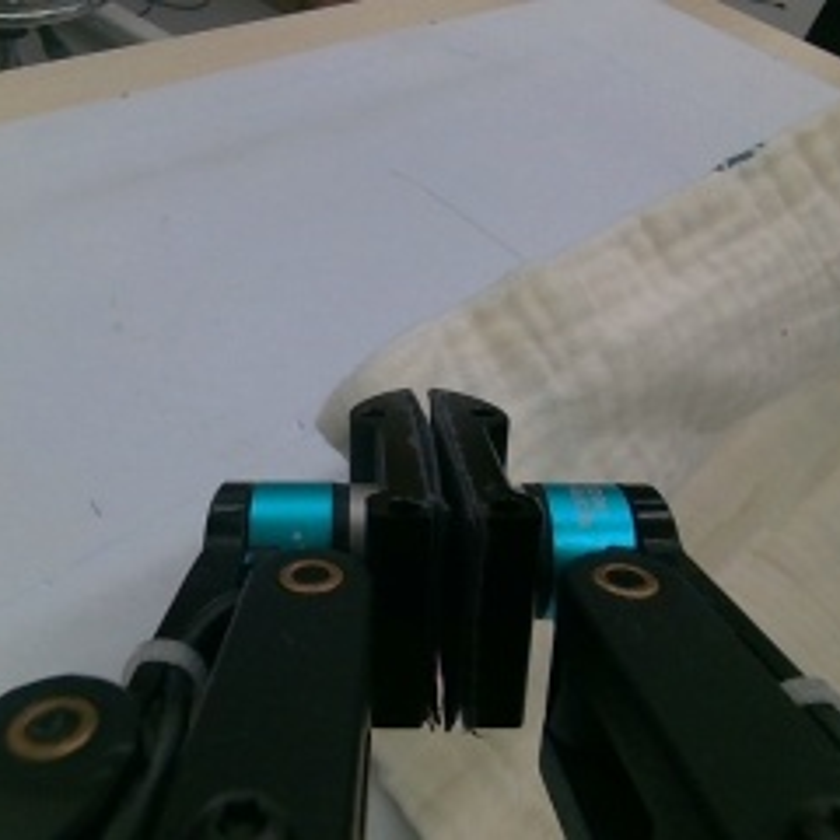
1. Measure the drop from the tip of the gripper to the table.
Roughly 90mm
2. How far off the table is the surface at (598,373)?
Roughly 64mm
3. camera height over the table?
Roughly 178mm
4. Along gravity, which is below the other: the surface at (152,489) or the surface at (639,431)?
The surface at (152,489)
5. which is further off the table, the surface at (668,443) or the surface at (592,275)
The surface at (592,275)
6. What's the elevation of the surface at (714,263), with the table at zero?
Roughly 79mm
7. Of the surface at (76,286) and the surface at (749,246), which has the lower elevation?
The surface at (76,286)
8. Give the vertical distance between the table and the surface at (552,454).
Roughly 50mm
